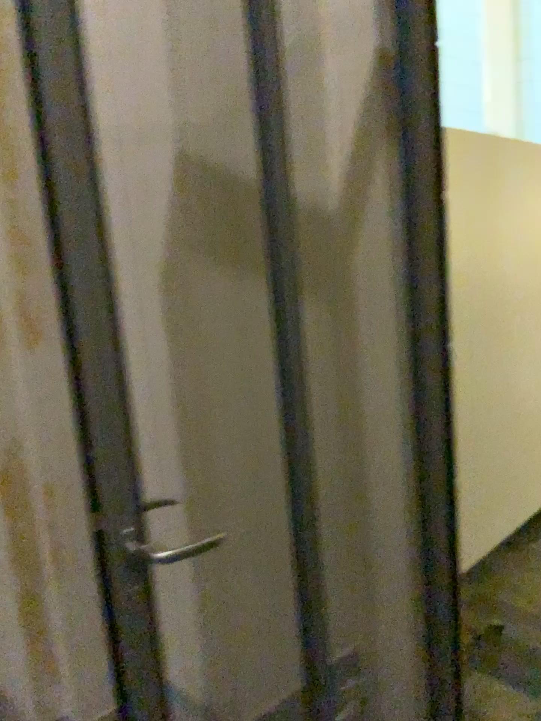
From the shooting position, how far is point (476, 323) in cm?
255

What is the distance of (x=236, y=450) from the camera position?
145 centimetres

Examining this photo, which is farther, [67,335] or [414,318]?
[414,318]

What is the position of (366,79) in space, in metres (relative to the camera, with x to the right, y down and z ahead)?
(0.23, -0.67, 1.45)

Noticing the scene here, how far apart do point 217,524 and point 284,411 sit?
1.27ft

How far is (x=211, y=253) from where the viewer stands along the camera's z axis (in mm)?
1366

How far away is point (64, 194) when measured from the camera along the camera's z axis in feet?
3.10

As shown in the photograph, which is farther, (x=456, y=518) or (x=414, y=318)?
(x=456, y=518)

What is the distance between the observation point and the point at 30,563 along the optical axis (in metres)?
1.51

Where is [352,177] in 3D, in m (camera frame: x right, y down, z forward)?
(0.20, -0.45, 1.52)

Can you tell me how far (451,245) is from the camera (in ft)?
8.11

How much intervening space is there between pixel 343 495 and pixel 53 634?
33.0 inches

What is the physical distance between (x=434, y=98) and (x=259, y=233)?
0.53 m

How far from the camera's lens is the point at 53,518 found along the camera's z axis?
58.5 inches

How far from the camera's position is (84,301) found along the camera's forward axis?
97 centimetres

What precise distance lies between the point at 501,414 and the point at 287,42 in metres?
1.78

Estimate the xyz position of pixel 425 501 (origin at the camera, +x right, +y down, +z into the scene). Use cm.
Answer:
(37, 35, 147)

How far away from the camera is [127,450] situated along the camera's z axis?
1.04 metres

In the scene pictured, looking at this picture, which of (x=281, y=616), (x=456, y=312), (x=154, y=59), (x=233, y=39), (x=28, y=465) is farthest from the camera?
(x=456, y=312)

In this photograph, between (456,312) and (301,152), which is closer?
(301,152)

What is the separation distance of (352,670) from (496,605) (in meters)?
1.01

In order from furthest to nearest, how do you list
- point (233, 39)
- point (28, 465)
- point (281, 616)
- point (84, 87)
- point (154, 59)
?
1. point (281, 616)
2. point (28, 465)
3. point (233, 39)
4. point (154, 59)
5. point (84, 87)

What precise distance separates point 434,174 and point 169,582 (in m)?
1.24
